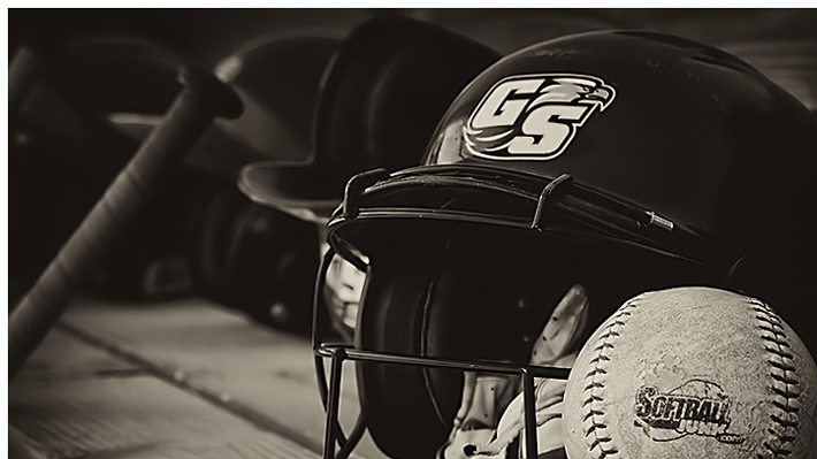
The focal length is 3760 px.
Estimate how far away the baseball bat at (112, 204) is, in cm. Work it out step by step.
Endpoints: (233, 88), (8, 350)
True size ≈ 16.0 cm
Size in the image = √((233 - 8)² + (350 - 88)²) = 345 px
Depth = focal length · true size / size in the image = 3760 · 16.0 / 345 = 174.4 cm
